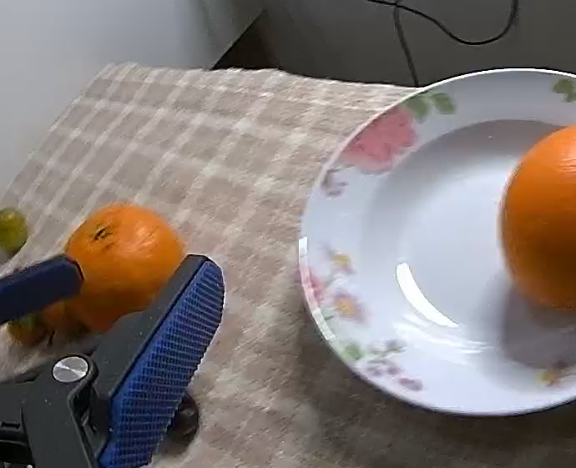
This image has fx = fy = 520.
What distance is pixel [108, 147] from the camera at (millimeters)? 421 millimeters
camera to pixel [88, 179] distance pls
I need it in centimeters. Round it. 41 centimeters
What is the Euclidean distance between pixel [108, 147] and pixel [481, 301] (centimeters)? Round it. 33 centimeters
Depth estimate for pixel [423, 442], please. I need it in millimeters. 198 millimeters
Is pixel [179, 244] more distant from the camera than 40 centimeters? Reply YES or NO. NO
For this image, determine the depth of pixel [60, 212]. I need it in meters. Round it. 0.40 meters
